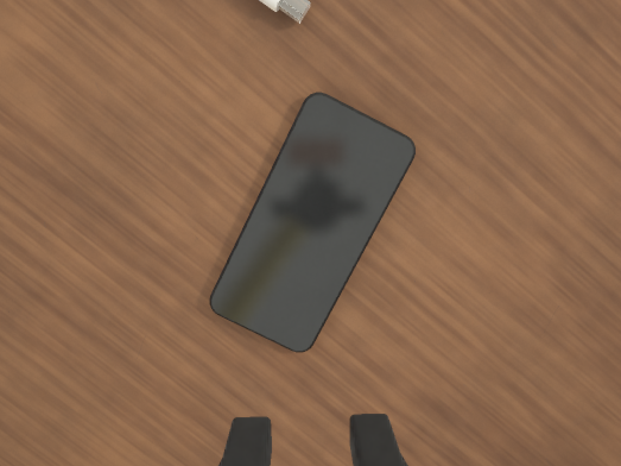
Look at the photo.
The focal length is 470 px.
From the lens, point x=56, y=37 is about 28.9 centimeters away.
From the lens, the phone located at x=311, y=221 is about 29.8 centimeters away.
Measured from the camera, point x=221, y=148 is 29.9 centimeters away.
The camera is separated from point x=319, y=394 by 32.5 centimeters.
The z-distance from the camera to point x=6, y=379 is 32.6 centimeters.
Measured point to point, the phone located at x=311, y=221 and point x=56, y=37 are 19.2 centimeters apart.
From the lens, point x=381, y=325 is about 31.7 centimeters away.
